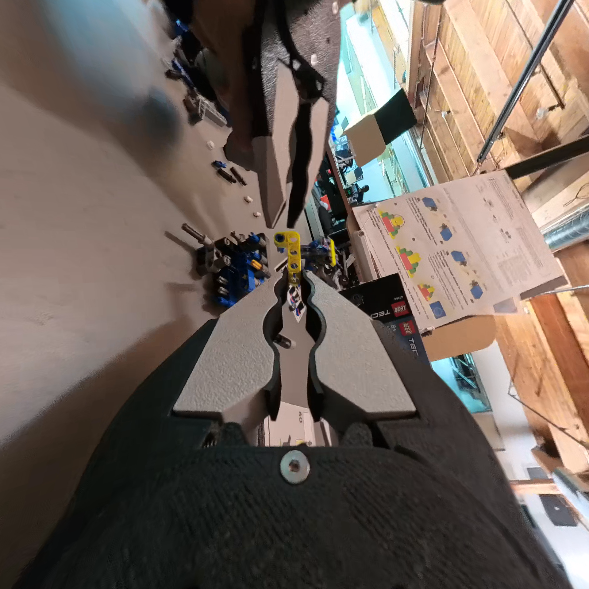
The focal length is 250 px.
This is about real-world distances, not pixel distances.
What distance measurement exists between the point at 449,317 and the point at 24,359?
1.830 feet

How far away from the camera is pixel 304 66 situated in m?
0.17

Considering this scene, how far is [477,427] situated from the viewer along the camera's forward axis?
0.06 meters

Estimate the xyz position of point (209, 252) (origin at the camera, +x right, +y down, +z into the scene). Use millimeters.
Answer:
(-60, -29, 174)

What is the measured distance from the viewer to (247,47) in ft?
0.47

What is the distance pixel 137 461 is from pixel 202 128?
0.931 feet

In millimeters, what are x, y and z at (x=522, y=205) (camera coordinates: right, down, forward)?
(544, -212, 590)

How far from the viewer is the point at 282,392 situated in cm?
23.4

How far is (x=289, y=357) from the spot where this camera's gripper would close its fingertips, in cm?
14.4

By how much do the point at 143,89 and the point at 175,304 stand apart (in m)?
0.17

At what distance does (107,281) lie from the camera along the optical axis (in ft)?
0.38

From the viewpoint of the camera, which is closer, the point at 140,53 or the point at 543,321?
the point at 140,53

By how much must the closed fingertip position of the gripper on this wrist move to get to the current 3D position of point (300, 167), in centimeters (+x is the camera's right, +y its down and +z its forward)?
(0.5, -9.2, 5.4)

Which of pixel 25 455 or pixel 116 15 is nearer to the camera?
pixel 25 455

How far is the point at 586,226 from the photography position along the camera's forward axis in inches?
91.33

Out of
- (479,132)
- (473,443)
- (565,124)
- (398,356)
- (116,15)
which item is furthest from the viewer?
(479,132)

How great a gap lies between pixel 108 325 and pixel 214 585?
0.347 ft

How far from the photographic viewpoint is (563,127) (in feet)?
10.23

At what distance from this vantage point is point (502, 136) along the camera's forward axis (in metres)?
3.97

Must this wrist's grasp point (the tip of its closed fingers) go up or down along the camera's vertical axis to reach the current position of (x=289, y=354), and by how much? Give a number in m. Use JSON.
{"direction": "down", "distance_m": 0.080}

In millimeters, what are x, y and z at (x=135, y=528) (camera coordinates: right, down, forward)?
(-27, 40, 42)

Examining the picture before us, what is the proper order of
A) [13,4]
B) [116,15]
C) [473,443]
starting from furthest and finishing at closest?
1. [116,15]
2. [13,4]
3. [473,443]

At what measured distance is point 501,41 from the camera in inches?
144.43

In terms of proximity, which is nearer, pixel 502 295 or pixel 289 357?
pixel 289 357

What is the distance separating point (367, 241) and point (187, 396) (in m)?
0.47

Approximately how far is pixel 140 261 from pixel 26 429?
0.08 meters

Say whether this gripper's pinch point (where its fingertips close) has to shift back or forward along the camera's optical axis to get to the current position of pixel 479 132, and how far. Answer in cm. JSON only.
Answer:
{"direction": "forward", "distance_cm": 475.7}
